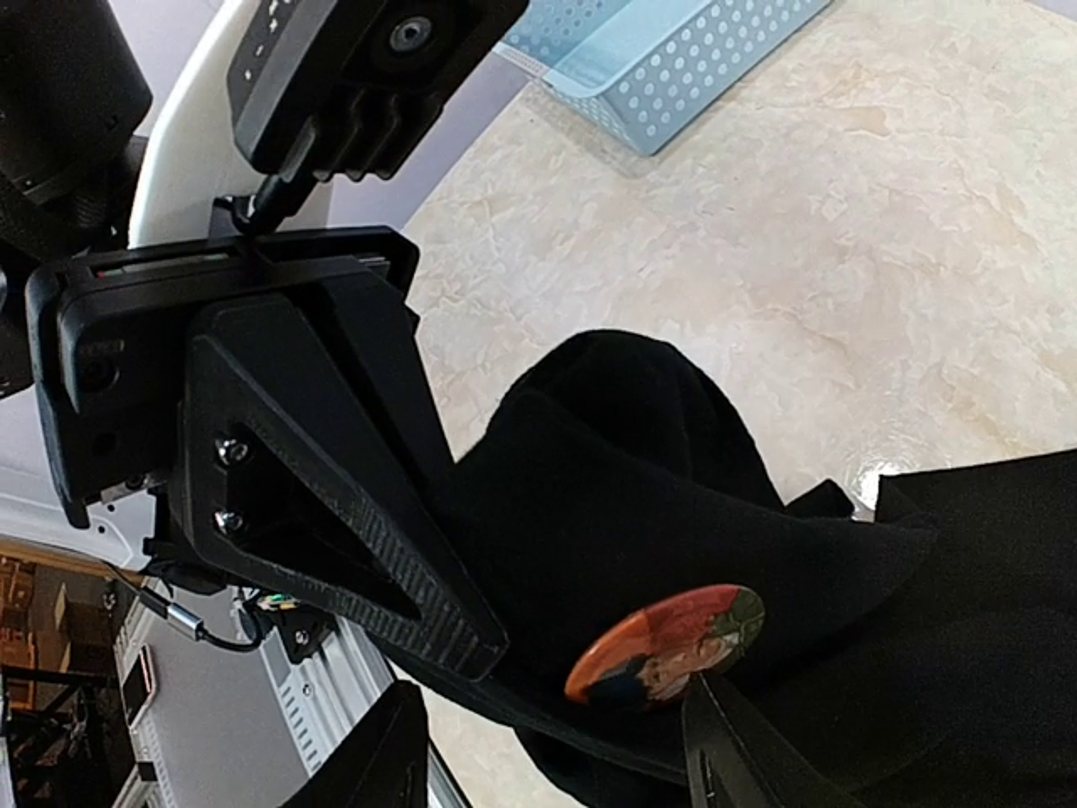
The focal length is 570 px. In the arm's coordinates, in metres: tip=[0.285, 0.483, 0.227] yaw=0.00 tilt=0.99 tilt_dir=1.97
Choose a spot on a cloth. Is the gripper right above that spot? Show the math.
Cloth: pixel (973, 542)
Spot straight below the gripper: (549, 700)
Offset right in the image ≈ 0.114 m
Offset up in the image ≈ 0.037 m
Image right, in the arm's axes = (cos(yaw), sin(yaw)) = (cos(0.00), sin(0.00)) = (1.000, 0.000)
Image up, in the arm's axes = (-sin(yaw), cos(yaw)) = (0.000, 1.000)
Move = offset right × image right + offset up × image up = 0.114 × (1.000, 0.000) + 0.037 × (0.000, 1.000) = (0.114, 0.037) m
Goal = tip + move = (0.285, 0.483) + (0.114, 0.037) = (0.399, 0.520) m
Distance to move = √(0.114² + 0.037²) = 0.120 m
Lined up (within 0.02 m)? 0.120 ≥ 0.02, so no
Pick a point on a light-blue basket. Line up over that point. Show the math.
Light-blue basket: pixel (641, 66)
Spot straight below the gripper: (549, 700)
Offset right in the image ≈ 0.013 m
Offset up in the image ≈ 0.347 m
Image right, in the arm's axes = (cos(yaw), sin(yaw)) = (cos(0.00), sin(0.00)) = (1.000, 0.000)
Image up, in the arm's axes = (-sin(yaw), cos(yaw)) = (0.000, 1.000)
Move = offset right × image right + offset up × image up = 0.013 × (1.000, 0.000) + 0.347 × (0.000, 1.000) = (0.013, 0.347) m
Goal = tip + move = (0.285, 0.483) + (0.013, 0.347) = (0.298, 0.830) m
Distance to move = √(0.013² + 0.347²) = 0.347 m
Lined up before the move (within 0.02 m)? 0.347 ≥ 0.02, so no
